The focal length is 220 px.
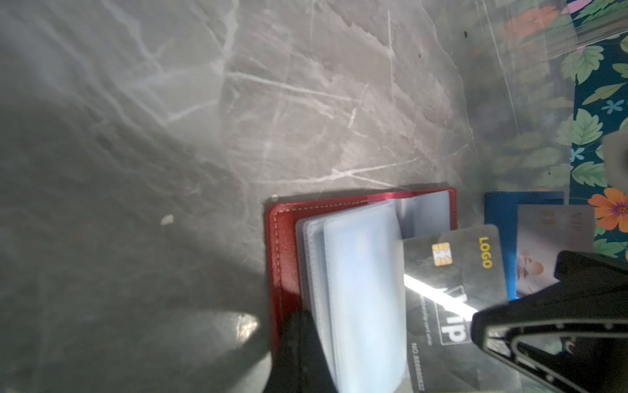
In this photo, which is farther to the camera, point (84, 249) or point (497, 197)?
point (497, 197)

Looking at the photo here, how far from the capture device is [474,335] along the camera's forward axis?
4.60 inches

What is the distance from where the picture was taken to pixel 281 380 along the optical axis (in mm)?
62

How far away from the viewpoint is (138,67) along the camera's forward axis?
0.066 meters

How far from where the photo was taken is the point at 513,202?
0.682 ft

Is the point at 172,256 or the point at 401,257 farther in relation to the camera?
the point at 401,257

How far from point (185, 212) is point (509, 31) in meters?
0.368

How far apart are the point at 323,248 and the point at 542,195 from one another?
9.41 inches

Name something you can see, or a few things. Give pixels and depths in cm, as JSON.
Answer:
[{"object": "pale card", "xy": [550, 238], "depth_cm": 19.9}, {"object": "blue tray", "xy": [498, 218], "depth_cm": 21.3}, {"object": "pale sleeves", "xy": [360, 289], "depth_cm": 10.3}]

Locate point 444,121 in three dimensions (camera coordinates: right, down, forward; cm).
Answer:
(10.8, -5.5, 16.8)

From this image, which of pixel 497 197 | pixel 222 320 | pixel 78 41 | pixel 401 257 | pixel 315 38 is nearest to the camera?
pixel 78 41

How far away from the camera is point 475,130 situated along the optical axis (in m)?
0.201

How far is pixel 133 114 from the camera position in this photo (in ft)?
0.215

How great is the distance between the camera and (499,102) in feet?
0.769

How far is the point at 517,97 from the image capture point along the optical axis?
0.267m

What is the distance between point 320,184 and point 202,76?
61 millimetres

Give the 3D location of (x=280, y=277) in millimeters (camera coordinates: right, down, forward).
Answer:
(-9, 31, 90)
